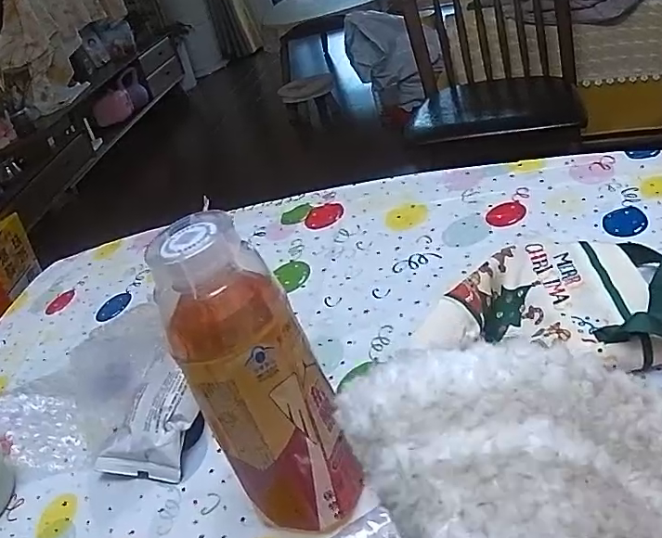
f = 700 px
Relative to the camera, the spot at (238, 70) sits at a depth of 461 cm.
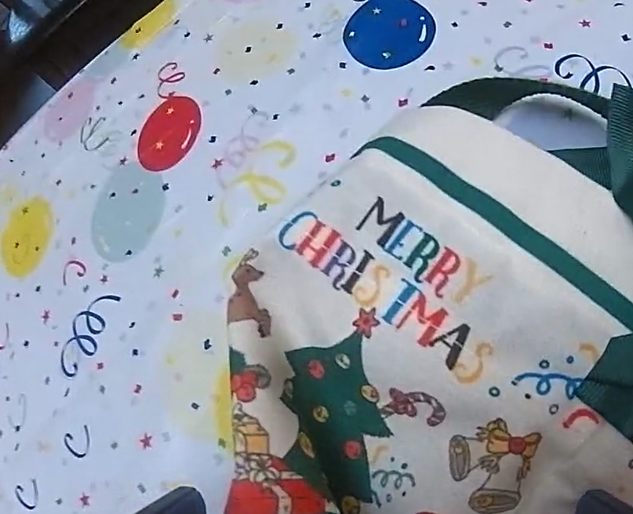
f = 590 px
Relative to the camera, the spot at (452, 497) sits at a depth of 13 cm.
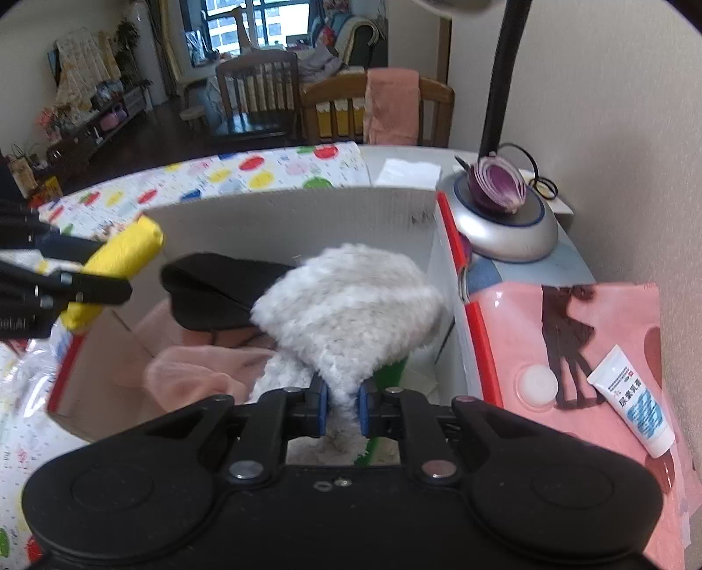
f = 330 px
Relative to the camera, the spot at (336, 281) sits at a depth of 16 cm.
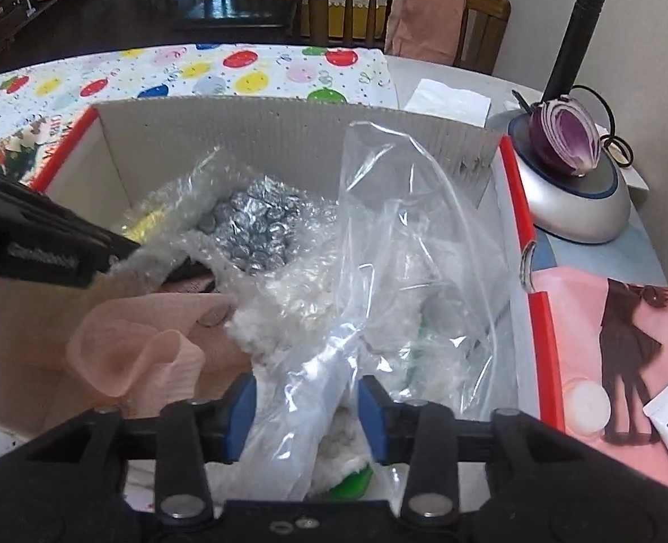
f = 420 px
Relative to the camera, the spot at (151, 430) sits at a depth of 9 cm.
